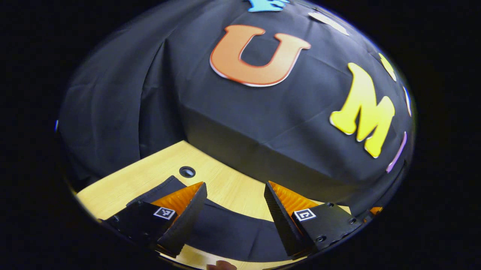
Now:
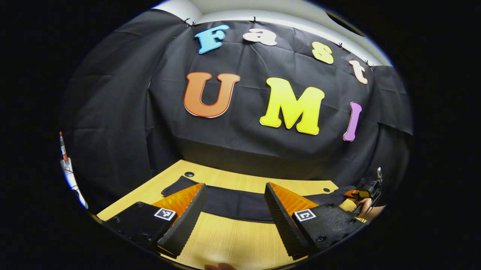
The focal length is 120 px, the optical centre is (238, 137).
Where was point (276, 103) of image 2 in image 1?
[356, 100]
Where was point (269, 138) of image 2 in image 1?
[333, 147]
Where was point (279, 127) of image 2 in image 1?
[350, 136]
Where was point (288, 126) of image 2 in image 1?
[360, 138]
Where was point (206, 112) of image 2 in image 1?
[245, 75]
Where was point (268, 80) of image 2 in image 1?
[350, 64]
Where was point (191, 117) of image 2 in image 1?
[217, 78]
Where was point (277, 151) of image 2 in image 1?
[331, 169]
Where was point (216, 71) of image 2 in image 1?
[273, 29]
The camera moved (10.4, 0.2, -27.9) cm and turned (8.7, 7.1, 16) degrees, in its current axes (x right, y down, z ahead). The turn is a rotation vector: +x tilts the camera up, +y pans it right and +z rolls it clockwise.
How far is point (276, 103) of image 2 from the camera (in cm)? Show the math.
Match in image 1: (356, 100)
Lens distortion: too large to triangulate
Depth ≈ 58.1 cm
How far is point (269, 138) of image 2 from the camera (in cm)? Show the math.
Match in image 1: (333, 147)
Lens distortion: too large to triangulate
Depth ≈ 61.3 cm
